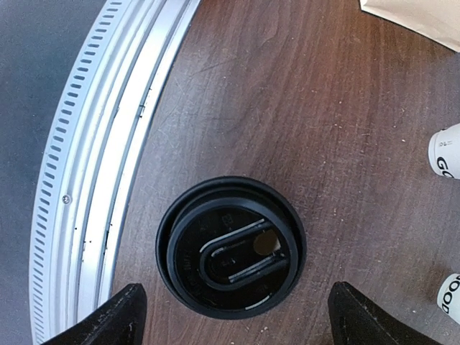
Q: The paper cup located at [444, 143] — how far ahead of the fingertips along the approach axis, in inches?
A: Approximately 6.0 inches
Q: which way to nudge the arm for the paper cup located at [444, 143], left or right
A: Right
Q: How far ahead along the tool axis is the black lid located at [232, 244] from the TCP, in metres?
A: Approximately 0.037 metres
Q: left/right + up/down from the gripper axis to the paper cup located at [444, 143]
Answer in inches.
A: Right by 10.0 inches, up by 1.2 inches
